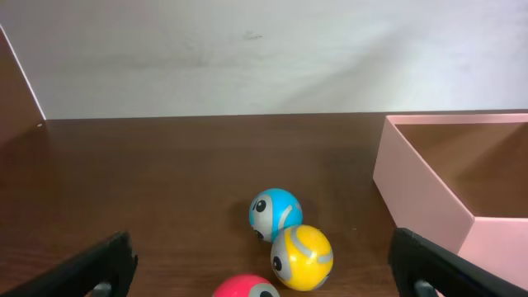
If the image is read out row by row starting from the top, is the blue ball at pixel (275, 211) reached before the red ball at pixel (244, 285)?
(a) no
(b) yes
b
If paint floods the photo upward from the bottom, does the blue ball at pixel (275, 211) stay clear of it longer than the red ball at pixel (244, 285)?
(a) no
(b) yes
b
